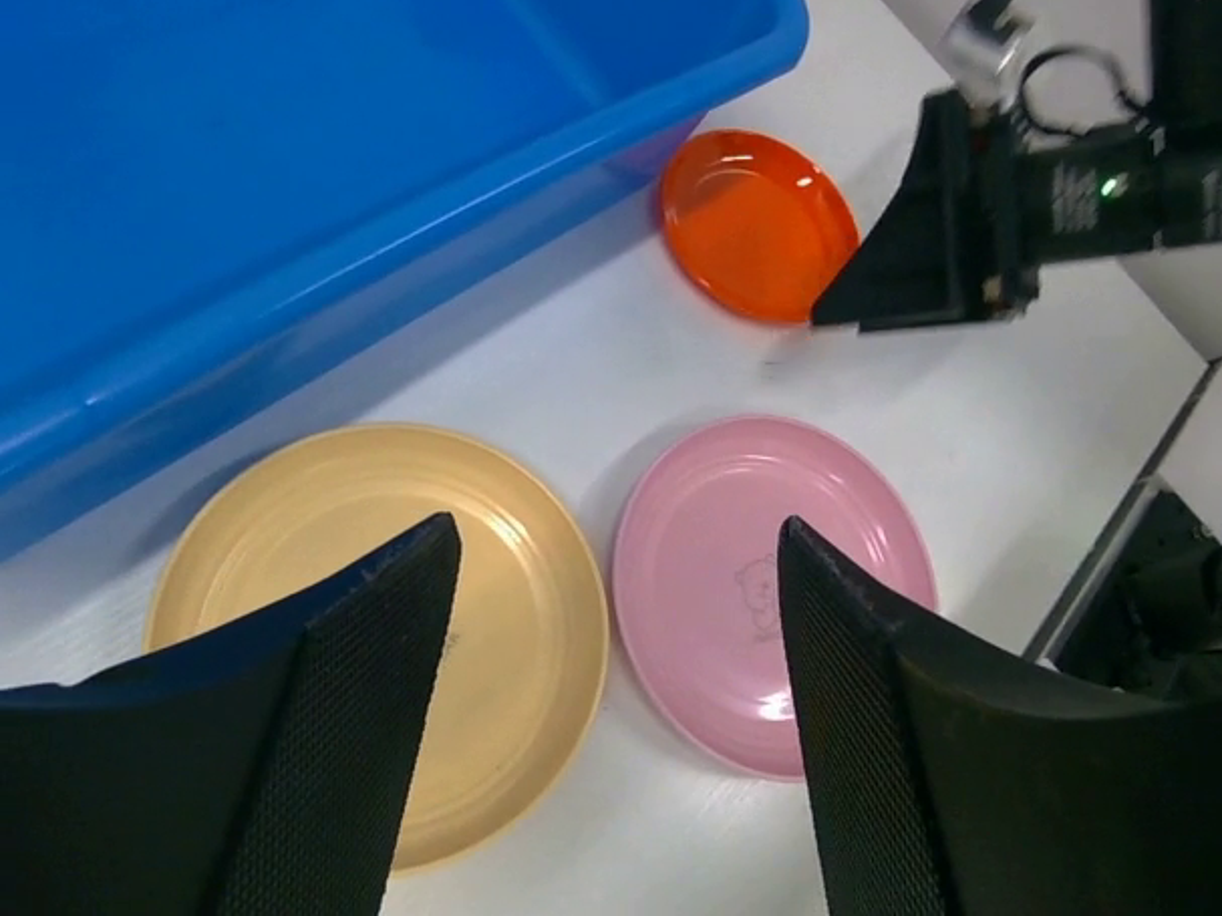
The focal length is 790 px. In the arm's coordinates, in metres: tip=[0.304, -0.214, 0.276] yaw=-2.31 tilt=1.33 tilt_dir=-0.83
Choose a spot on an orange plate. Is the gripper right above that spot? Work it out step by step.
Orange plate: pixel (757, 226)
Spot straight below the gripper: (440, 692)
Offset right in the image ≈ 0.177 m
Offset up in the image ≈ 0.317 m
Image right, in the arm's axes = (cos(yaw), sin(yaw)) = (cos(-2.31), sin(-2.31)) = (-0.674, -0.739)
Image up, in the arm's axes = (-sin(yaw), cos(yaw)) = (0.739, -0.674)
Move = offset right * image right + offset up * image up = 0.177 * (-0.674, -0.739) + 0.317 * (0.739, -0.674) = (0.115, -0.344) m
New position = tip + move = (0.304, -0.214) + (0.115, -0.344) = (0.419, -0.558) m
Length of the move = sqrt(0.115^2 + (-0.344)^2) = 0.363 m
Lined up (within 0.02 m)? 0.363 >= 0.02, so no
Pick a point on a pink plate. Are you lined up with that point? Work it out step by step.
Pink plate: pixel (695, 582)
Spot straight below the gripper: (440, 692)
Offset right in the image ≈ 0.131 m
Offset up in the image ≈ 0.065 m
Image right, in the arm's axes = (cos(yaw), sin(yaw)) = (cos(-2.31), sin(-2.31)) = (-0.674, -0.739)
Image up, in the arm's axes = (-sin(yaw), cos(yaw)) = (0.739, -0.674)
Move = offset right * image right + offset up * image up = 0.131 * (-0.674, -0.739) + 0.065 * (0.739, -0.674) = (-0.040, -0.141) m
New position = tip + move = (0.304, -0.214) + (-0.040, -0.141) = (0.264, -0.355) m
Length of the move = sqrt((-0.040)^2 + (-0.141)^2) = 0.147 m
Lined up (within 0.02 m)? 0.147 >= 0.02, so no
